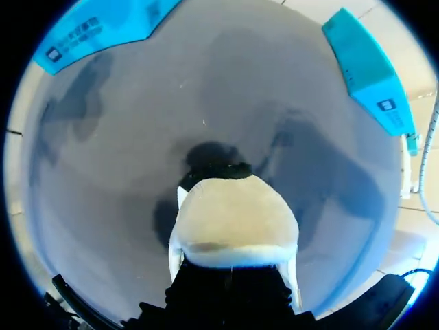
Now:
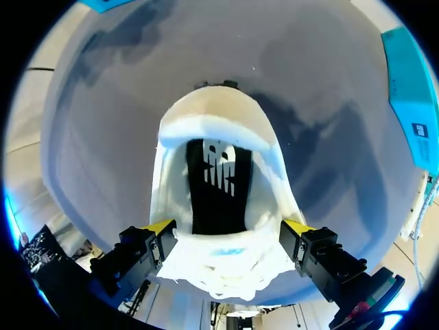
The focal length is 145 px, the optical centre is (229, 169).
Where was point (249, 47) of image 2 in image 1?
[193, 98]
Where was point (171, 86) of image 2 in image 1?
[125, 165]
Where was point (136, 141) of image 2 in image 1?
[111, 228]
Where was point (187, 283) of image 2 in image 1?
out of view
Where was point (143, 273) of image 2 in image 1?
on the gripper
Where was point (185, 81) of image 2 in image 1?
[137, 157]
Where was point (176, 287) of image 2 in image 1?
out of view
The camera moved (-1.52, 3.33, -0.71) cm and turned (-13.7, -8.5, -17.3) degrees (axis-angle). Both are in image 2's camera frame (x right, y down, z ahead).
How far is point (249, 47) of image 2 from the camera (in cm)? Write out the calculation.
Match in image 1: (193, 98)
Lens distortion: too large to triangulate
Depth ~ 13.3 cm
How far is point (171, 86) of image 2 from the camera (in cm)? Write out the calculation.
Match in image 1: (125, 165)
Lens distortion: too large to triangulate
Depth ~ 14.7 cm
